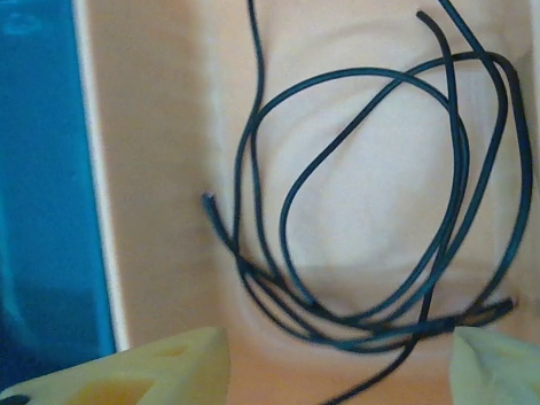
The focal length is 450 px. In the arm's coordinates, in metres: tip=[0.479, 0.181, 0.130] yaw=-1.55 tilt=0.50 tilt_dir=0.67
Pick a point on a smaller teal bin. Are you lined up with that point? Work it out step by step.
Smaller teal bin: pixel (39, 304)
Spot straight below the gripper: (417, 248)
Gap right in the image ≈ -0.234 m
Gap up in the image ≈ -0.053 m
Image right, in the arm's axes = (cos(yaw), sin(yaw)) = (cos(-1.55), sin(-1.55)) = (0.021, -1.000)
Image up, in the arm's axes = (-sin(yaw), cos(yaw)) = (1.000, 0.021)
Move = gap right × image right + gap up × image up = -0.234 × (0.021, -1.000) + (-0.053) × (1.000, 0.021) = (-0.058, 0.233) m
Target = tip + move = (0.479, 0.181) + (-0.058, 0.233) = (0.421, 0.414) m
Length of the move = √((-0.058)² + 0.233²) = 0.240 m
Lined up (within 0.02 m)? 0.240 ≥ 0.02, so no
